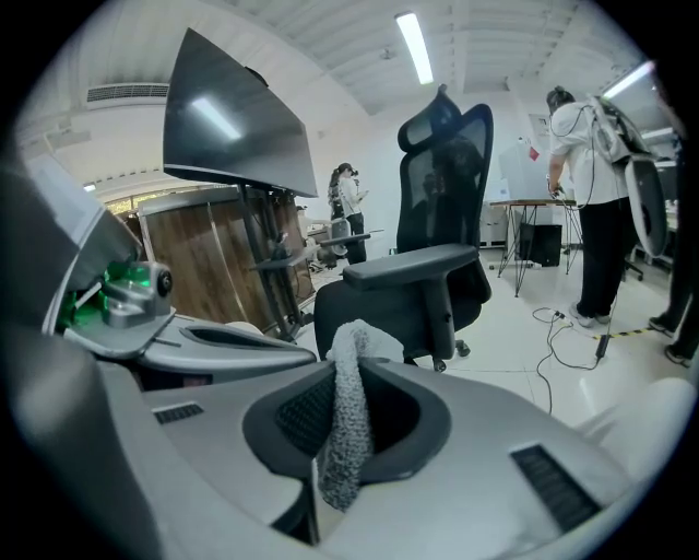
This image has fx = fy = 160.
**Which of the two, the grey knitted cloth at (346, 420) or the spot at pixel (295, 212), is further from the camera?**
The spot at pixel (295, 212).

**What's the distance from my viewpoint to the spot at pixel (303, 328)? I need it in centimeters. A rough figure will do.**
It's roughly 109 centimeters from the lens.

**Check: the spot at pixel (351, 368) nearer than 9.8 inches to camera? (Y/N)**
Y.

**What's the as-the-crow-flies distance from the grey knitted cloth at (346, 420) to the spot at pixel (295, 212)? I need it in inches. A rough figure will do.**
Approximately 51 inches.

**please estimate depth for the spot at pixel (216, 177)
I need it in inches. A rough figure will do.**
Close to 17 inches.

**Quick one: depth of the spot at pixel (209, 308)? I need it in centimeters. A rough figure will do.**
It's about 71 centimeters away.

